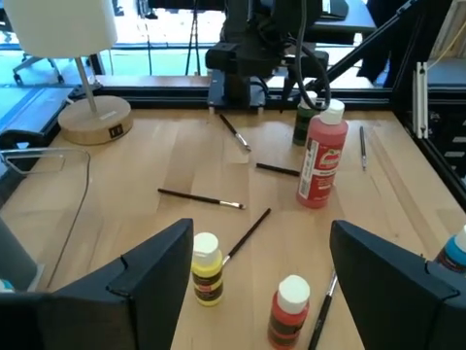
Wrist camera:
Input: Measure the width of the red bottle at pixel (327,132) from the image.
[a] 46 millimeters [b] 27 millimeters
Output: [a]
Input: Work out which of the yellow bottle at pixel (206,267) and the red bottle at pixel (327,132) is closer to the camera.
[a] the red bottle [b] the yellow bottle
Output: [b]
